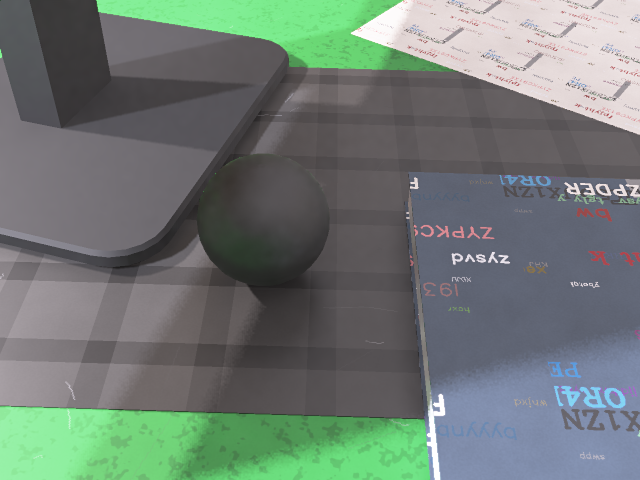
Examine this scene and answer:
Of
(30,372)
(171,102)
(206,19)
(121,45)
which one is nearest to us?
(30,372)

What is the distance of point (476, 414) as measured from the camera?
255 millimetres

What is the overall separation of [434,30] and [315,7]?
0.299 ft

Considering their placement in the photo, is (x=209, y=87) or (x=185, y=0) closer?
(x=209, y=87)

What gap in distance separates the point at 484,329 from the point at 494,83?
229 mm

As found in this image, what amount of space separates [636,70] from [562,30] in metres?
0.07

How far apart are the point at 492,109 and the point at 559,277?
6.49 inches

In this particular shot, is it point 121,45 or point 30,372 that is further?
point 121,45

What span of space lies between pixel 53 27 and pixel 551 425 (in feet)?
0.98

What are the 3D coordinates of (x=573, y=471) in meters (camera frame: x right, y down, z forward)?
(0.082, 0.075, 0.239)

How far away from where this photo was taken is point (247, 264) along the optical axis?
296 millimetres

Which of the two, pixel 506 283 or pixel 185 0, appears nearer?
pixel 506 283

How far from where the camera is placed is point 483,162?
40.1 centimetres

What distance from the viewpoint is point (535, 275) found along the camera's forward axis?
1.007ft

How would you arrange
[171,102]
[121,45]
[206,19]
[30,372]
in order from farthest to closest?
[206,19] → [121,45] → [171,102] → [30,372]

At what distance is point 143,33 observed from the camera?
48.4 cm

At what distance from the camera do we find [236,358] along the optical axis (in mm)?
296

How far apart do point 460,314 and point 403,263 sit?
5.6cm

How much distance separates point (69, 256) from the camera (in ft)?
1.09

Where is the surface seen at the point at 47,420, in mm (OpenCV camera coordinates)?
(-101, 67, 273)

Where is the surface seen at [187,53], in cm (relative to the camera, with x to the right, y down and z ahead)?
(-8.4, -11.8, 46.5)

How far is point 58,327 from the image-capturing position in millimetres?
306

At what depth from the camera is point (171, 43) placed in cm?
47.5
